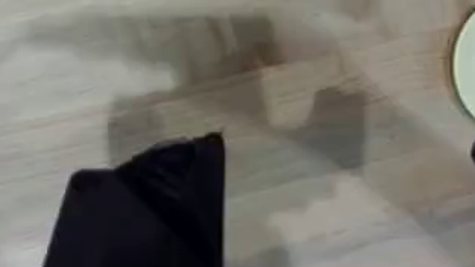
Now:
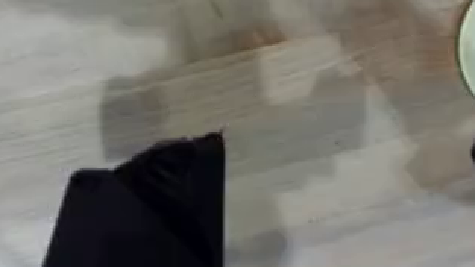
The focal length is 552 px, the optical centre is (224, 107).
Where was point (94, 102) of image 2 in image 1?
[102, 121]
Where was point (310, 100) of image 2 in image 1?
[310, 119]
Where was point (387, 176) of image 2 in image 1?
[388, 194]
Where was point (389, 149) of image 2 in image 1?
[389, 167]
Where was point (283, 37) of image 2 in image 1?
[283, 58]
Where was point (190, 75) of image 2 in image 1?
[193, 95]
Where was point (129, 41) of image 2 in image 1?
[135, 63]
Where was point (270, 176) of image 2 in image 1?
[273, 194]
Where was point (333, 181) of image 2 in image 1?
[334, 198]
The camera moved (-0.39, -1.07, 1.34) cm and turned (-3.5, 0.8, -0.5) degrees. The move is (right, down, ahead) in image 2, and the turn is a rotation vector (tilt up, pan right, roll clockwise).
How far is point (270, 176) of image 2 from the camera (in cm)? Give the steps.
In image 1: (273, 194)
Lens distortion: small
Without the rotation = (273, 194) rotated by (3.5, -0.8, 0.5) degrees = (264, 160)
Shift in y = 160 - 176 = -16 px
Pixels from centre = 160 - 107 = 53 px
Depth = (focal length * move down - pixels from centre * move ahead) / shift = (552 * (-1.07) - 53 * 1.34) / (-16) = (-590.64 - 71.02) / (-16) = -661.66 / (-16) = 41.4 cm
